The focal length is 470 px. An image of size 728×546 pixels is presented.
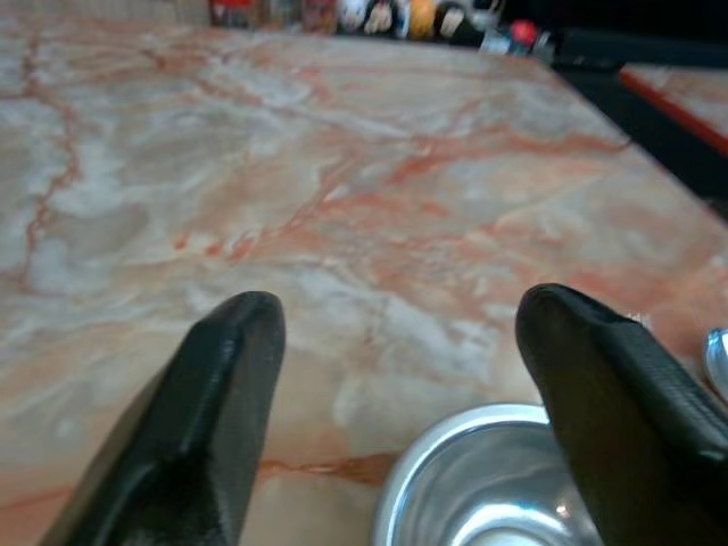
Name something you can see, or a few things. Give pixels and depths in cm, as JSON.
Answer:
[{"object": "bowl", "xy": [489, 489], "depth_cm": 19.2}]

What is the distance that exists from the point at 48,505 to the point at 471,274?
0.261 meters

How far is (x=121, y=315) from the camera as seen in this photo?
264mm

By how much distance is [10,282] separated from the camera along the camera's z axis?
0.907ft

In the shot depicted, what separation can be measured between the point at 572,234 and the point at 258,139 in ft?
0.992

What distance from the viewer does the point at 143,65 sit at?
588mm

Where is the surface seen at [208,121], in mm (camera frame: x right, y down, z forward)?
(-162, -158, 472)

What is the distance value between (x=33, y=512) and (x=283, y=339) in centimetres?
15.8

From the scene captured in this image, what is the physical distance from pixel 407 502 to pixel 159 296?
19.3 cm

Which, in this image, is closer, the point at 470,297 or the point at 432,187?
the point at 470,297

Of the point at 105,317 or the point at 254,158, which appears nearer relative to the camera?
the point at 105,317

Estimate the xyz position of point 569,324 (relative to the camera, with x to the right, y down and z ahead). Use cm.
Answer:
(3.7, 0.9, 8.3)

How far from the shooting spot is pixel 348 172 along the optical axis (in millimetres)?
415

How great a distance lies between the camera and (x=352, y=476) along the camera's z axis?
0.204 m

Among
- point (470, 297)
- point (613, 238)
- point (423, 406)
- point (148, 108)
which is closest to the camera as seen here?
point (423, 406)

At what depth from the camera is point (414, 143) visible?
473 millimetres

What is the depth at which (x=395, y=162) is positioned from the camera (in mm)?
438

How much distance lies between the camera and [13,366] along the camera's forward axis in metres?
0.232
